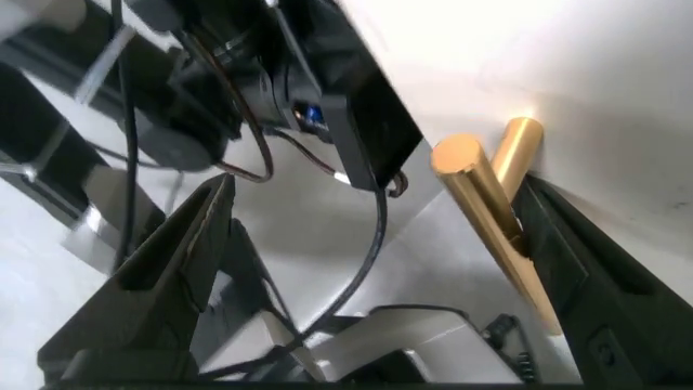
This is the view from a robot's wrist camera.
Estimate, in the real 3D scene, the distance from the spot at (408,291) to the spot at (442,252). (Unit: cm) Approx. 12.6 centimetres
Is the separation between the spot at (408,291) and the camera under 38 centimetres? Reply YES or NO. NO
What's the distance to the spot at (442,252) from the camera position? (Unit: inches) Approx. 33.0 inches
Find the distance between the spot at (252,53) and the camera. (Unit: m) Approx. 0.217 metres
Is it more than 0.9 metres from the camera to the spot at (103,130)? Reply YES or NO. NO
